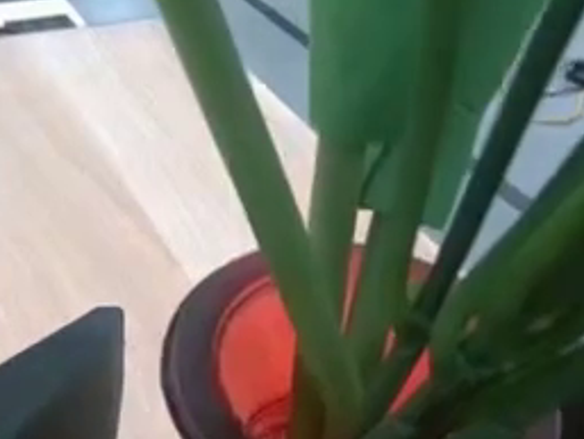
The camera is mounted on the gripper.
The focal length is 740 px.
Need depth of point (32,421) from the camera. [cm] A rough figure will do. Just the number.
7

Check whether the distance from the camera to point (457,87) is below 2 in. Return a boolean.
False

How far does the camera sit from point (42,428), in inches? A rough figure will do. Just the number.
3

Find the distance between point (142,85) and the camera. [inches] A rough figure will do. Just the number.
13

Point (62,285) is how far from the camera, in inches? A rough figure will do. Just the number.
9

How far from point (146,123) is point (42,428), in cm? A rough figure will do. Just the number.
25

